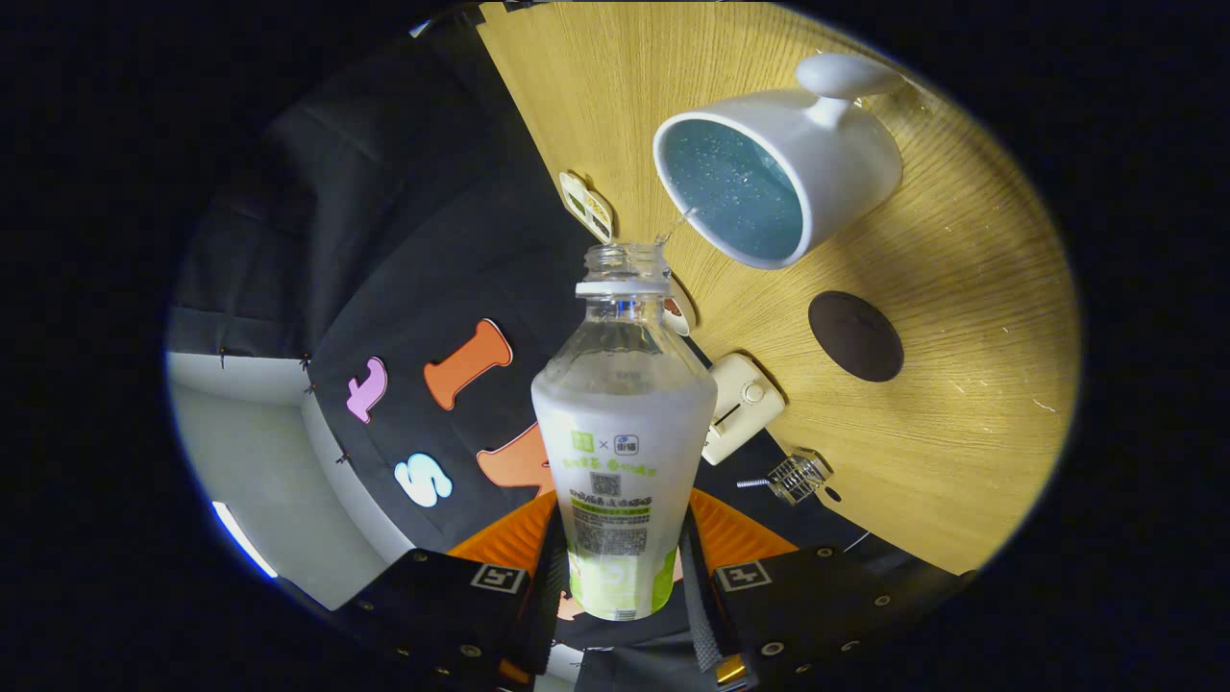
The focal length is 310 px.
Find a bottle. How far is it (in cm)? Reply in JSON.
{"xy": [626, 387], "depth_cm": 8.3}
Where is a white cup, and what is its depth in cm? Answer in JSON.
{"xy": [809, 150], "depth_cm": 5.6}
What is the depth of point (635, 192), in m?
0.37
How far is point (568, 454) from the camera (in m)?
0.09
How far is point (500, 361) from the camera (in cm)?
74.8
